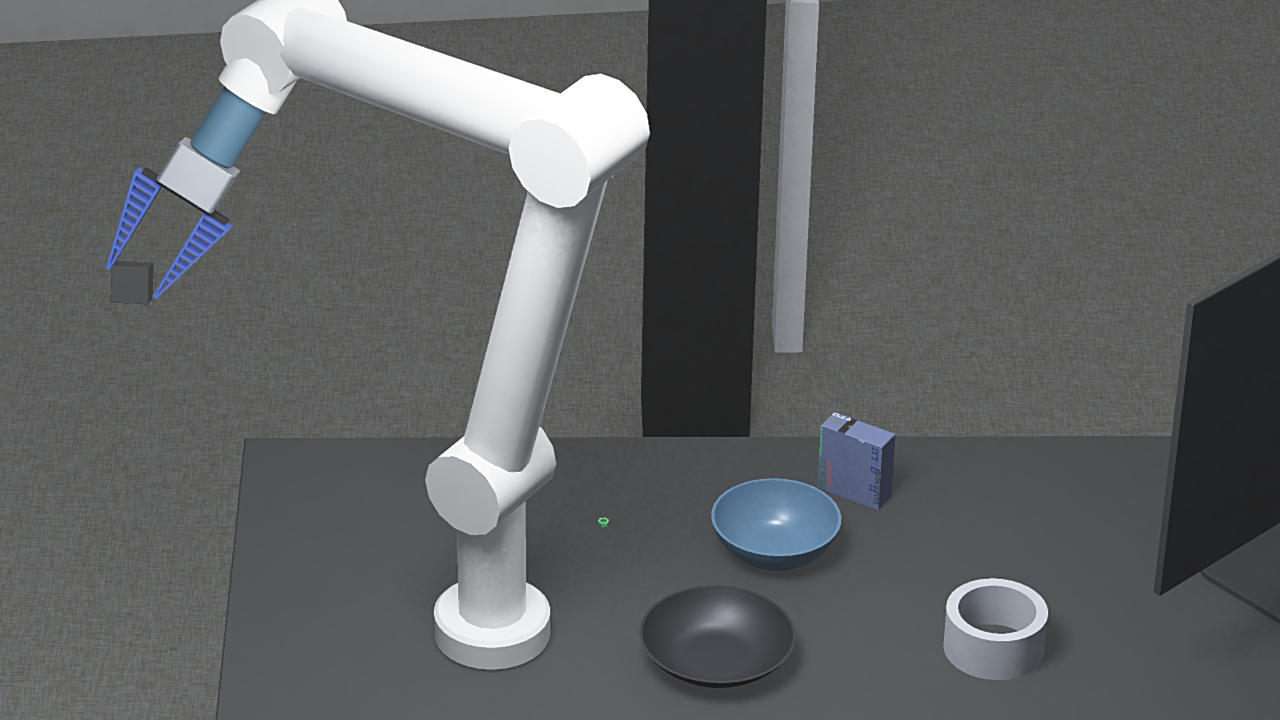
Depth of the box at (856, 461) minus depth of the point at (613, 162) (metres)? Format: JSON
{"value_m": 0.57}
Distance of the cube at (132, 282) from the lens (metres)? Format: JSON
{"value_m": 3.75}
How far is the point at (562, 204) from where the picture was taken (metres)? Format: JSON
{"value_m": 3.32}
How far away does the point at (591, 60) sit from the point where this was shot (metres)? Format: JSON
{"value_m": 6.22}
